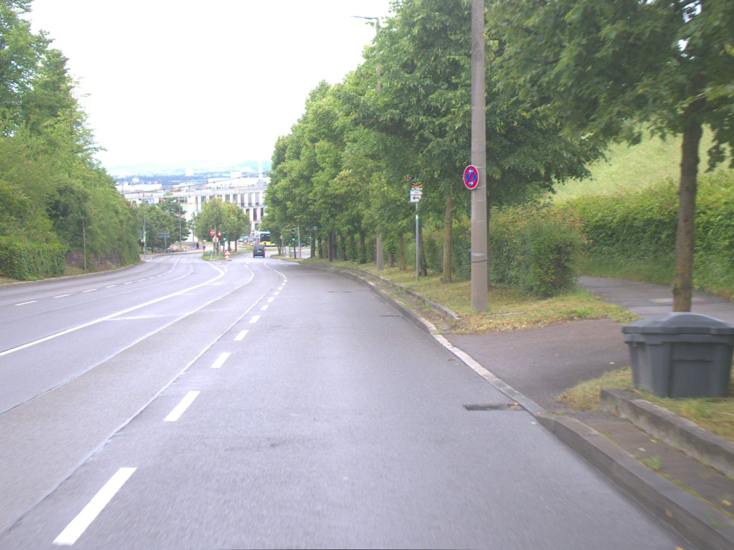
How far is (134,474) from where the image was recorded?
34.9 feet

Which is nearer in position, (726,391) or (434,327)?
(726,391)

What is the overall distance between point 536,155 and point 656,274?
6.23 m

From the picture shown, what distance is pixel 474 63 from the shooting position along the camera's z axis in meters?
32.0

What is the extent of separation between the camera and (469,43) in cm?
3243

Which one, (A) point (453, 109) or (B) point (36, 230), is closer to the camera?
(A) point (453, 109)

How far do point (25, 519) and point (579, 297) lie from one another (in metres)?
20.5

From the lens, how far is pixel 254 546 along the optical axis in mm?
8099

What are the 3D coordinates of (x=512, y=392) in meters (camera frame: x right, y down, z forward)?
(1.53, 1.23, 16.62)

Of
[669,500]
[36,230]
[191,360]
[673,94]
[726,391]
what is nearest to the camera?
[669,500]

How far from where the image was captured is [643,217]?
124 feet

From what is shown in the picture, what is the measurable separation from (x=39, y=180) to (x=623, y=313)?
4603cm

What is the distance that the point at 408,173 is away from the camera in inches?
1690

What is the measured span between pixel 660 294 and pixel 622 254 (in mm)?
11094

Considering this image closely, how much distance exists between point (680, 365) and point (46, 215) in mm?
58435

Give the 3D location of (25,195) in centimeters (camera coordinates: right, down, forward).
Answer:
(-1394, -324, 6386)

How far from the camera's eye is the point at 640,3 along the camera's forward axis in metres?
14.8

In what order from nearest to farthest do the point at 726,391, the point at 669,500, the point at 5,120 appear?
the point at 669,500 < the point at 726,391 < the point at 5,120

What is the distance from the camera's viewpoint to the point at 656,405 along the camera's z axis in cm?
1208

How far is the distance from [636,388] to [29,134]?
54.9 meters

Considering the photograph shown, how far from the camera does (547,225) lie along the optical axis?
94.9 feet

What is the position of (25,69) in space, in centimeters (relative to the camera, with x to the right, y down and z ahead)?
(-1659, -989, 7593)
